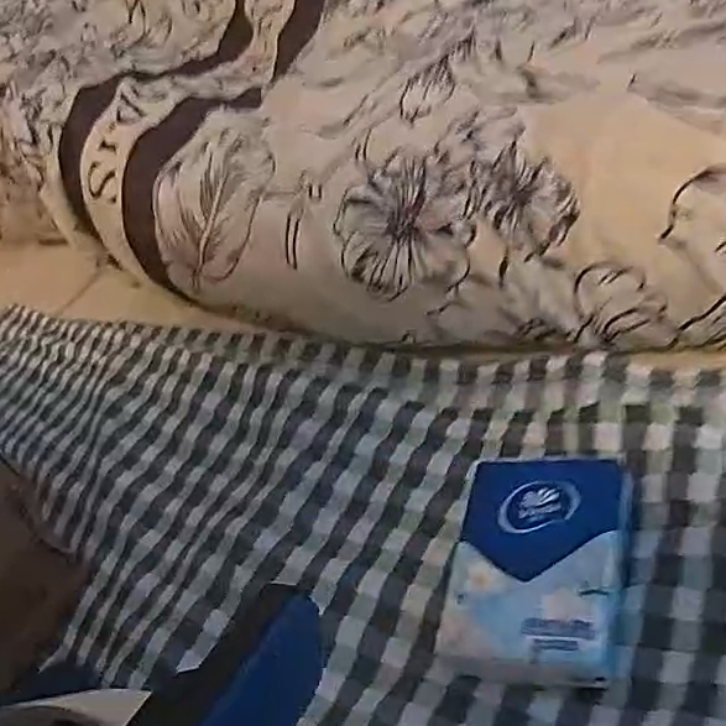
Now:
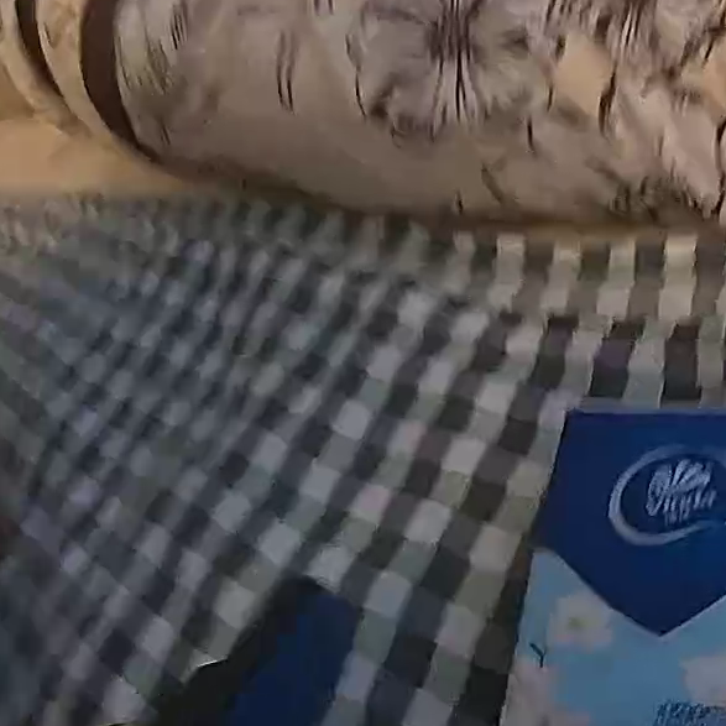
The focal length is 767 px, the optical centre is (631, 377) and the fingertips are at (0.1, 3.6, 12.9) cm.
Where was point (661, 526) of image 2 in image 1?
[528, 523]
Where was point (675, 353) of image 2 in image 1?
[552, 430]
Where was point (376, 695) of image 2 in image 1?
[364, 643]
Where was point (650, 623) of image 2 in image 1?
[520, 576]
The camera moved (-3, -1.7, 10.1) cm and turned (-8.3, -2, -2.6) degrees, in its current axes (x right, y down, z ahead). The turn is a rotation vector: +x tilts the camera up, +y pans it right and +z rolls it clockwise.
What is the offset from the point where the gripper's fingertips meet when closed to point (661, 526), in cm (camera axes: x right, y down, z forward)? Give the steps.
In image 1: (528, 523)
Lens distortion: small
Without the rotation = (528, 523) rotated by (8.3, 2, 2.6) degrees = (553, 406)
Parallax in y = 406 - 526 = -120 px
Pixels from centre = 406 - 377 = 29 px
Depth = (focal length * move down - pixels from centre * move ahead) / parallax = (767 * (-1.7) - 29 * 10.1) / (-120) = (-1303.9 - 292.9) / (-120) = -1596.8 / (-120) = 13.3 cm
Right of the camera = (x - centre x) * depth / focal length = (661 - 631) * 13.3 / 767 = 0.5 cm
Down from the camera = (y - centre y) * depth / focal length = (526 - 377) * 13.3 / 767 = 2.6 cm
From the fingertips = (right, down, depth) - fingertips = (0.5, 2.6, 13.3) - (0.1, 3.6, 12.9) = (0.4, -1.0, 0.4) cm
Between the fingers? maybe
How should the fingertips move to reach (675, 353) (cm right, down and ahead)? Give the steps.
In image 1: (552, 430)
Lens distortion: small
Without the rotation = (552, 430) rotated by (8.3, 2, 2.6) degrees = (579, 316)
Parallax in x = 579 - 675 = -96 px
Pixels from centre = 579 - 631 = -52 px
Depth = (focal length * move right - pixels from centre * move ahead) / parallax = (767 * (-3) - (-52) * 10.1) / (-96) = (-2301 - (-525.2)) / (-96) = -1775.8 / (-96) = 18.5 cm
Right of the camera = (x - centre x) * depth / focal length = (675 - 631) * 18.5 / 767 = 1.1 cm
Down from the camera = (y - centre y) * depth / focal length = (353 - 377) * 18.5 / 767 = -0.6 cm
From the fingertips = (right, down, depth) - fingertips = (1.1, -0.6, 18.5) - (0.1, 3.6, 12.9) = (1.0, -4.2, 5.6) cm
Between the fingers? no
